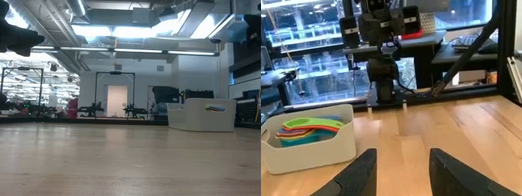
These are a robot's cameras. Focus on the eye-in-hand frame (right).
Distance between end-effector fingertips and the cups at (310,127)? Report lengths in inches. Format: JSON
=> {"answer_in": 16.9}
